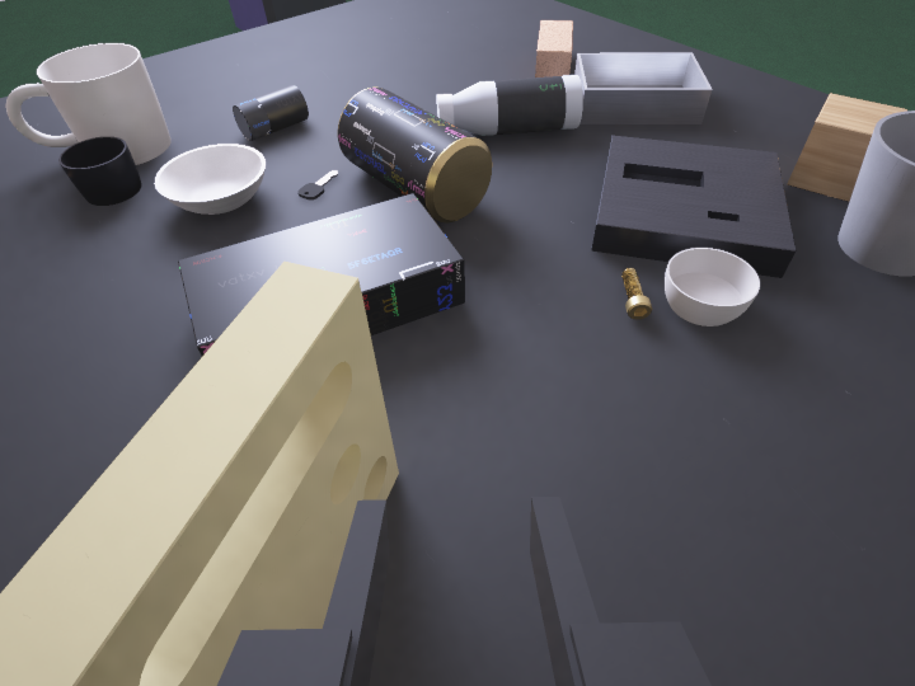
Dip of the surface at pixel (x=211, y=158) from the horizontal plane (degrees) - 61°
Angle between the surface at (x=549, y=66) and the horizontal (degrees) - 90°
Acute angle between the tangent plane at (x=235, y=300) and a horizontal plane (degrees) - 0°
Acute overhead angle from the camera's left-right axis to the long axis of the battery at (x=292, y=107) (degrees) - 41°
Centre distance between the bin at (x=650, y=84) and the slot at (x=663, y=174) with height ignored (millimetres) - 168 mm
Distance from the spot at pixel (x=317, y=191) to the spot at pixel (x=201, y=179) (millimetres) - 101 mm
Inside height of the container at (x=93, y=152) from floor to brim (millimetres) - 33 mm
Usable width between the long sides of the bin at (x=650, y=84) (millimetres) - 77 mm
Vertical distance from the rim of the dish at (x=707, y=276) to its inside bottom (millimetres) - 18 mm
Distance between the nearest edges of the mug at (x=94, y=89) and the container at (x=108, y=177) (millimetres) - 10 mm
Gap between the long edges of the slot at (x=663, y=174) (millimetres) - 22 mm
